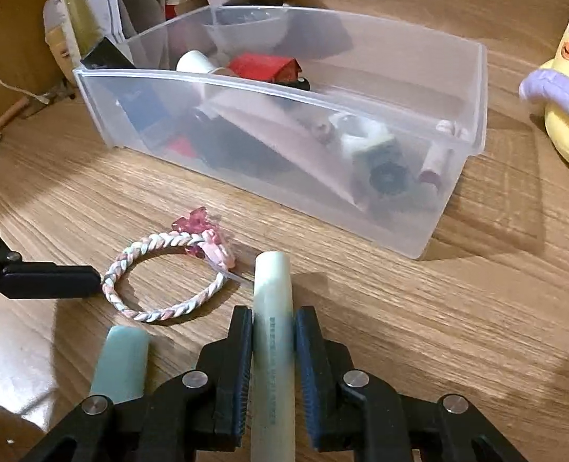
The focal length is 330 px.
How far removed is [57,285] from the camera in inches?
5.12

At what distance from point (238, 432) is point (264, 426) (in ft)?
0.13

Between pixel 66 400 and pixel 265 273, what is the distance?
114 mm

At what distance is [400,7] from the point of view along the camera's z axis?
0.28 meters

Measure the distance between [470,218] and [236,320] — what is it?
0.15 metres

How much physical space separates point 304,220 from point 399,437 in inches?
5.14

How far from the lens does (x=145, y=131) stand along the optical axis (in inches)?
7.92

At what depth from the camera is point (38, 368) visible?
0.12 meters

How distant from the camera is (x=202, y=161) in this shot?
19.3 centimetres

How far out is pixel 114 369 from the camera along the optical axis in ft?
0.37

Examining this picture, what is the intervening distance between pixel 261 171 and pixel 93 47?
0.15 metres

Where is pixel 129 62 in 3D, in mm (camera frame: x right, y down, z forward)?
(-112, -124, 196)

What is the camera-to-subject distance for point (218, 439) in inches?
2.49

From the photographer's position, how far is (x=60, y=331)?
13.7 centimetres

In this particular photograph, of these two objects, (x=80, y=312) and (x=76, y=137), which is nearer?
(x=80, y=312)

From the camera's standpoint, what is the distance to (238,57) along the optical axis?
0.26m

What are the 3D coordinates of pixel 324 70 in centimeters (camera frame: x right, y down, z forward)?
(3.7, -14.3, 26.4)

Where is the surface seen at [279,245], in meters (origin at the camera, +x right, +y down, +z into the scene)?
(-0.003, 0.007, 0.166)

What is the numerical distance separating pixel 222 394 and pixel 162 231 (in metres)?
0.12

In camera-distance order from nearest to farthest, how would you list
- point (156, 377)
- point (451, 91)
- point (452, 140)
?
1. point (452, 140)
2. point (156, 377)
3. point (451, 91)

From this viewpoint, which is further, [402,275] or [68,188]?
[68,188]

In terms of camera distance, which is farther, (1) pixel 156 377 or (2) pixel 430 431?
(1) pixel 156 377

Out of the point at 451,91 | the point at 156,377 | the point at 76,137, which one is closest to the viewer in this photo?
the point at 156,377
